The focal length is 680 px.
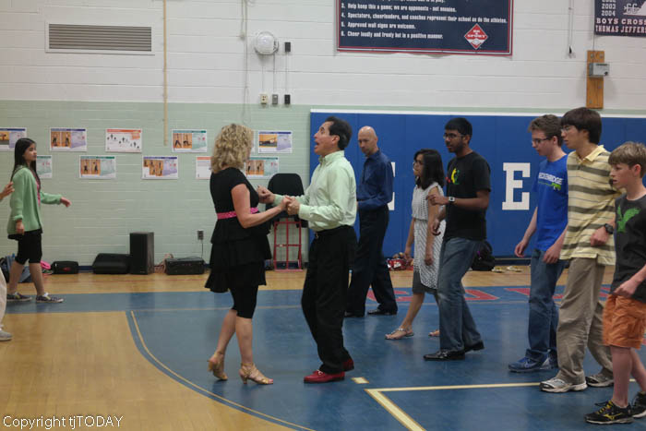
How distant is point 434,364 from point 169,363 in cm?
208

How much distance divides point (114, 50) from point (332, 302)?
7373mm

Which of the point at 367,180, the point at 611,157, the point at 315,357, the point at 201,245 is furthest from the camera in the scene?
the point at 201,245

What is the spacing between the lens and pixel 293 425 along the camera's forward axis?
391cm

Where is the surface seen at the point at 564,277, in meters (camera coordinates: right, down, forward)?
(3.60, 0.92, 10.10)

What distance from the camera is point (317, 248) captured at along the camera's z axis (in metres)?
4.72

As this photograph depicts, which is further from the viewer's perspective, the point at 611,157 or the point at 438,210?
the point at 438,210

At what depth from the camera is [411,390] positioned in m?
4.59

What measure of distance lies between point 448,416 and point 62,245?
8061 mm

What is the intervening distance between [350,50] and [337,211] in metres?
6.99

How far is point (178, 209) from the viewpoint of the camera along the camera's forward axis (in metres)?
10.8

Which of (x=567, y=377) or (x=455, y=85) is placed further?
(x=455, y=85)

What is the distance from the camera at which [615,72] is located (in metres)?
11.7

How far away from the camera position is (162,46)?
416 inches

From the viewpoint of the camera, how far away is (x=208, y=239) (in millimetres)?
10898

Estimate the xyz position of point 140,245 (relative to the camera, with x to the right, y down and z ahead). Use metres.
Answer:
(-2.76, 0.45, 10.26)

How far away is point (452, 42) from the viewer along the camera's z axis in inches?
444

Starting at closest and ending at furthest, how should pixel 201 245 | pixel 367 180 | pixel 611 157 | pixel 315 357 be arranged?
pixel 611 157 < pixel 315 357 < pixel 367 180 < pixel 201 245

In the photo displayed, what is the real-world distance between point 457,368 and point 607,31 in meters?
8.69

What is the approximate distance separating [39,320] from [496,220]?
7.51 metres

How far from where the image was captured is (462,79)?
11.4m

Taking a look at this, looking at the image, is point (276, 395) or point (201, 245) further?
point (201, 245)

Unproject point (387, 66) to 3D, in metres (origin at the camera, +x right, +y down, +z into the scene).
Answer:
(1.06, -2.45, 11.16)
